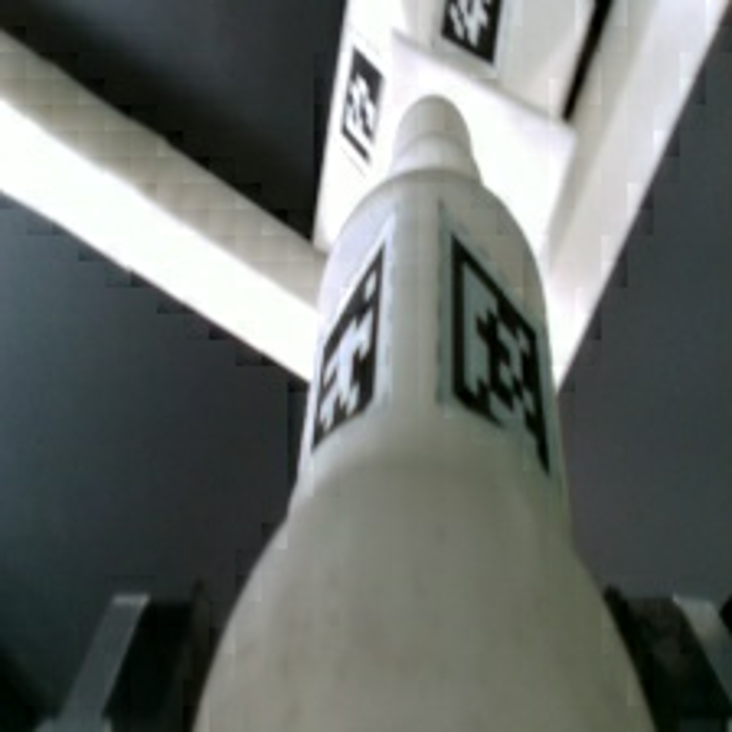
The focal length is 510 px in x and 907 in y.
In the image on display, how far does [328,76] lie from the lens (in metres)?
0.208

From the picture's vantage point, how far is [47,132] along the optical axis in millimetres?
190

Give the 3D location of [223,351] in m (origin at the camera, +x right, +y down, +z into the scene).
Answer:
(-0.072, -0.002, 0.251)

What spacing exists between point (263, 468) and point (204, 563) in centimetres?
5.5

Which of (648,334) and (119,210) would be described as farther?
(648,334)

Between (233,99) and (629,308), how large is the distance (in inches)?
7.12

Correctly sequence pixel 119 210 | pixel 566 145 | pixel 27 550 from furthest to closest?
pixel 27 550
pixel 119 210
pixel 566 145

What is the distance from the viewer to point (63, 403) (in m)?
0.265

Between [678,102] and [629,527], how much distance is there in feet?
0.472

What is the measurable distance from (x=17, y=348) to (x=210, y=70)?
13.4 cm

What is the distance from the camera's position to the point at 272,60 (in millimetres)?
207

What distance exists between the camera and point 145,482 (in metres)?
0.278

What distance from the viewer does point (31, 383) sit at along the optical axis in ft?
0.859

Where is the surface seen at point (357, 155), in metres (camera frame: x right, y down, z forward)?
(-0.005, -0.045, 0.203)

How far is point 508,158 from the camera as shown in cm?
16.8

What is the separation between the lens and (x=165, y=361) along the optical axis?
0.833ft

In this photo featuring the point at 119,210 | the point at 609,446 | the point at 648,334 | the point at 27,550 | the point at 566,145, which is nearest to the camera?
the point at 566,145

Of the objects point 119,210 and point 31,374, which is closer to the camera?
point 119,210

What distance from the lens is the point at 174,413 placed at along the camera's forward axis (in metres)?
0.264

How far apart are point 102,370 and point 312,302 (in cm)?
12.1

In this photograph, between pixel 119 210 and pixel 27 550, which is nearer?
pixel 119 210

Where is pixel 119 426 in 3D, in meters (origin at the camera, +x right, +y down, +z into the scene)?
(-0.130, 0.019, 0.268)

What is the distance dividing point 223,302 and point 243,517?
0.327 feet
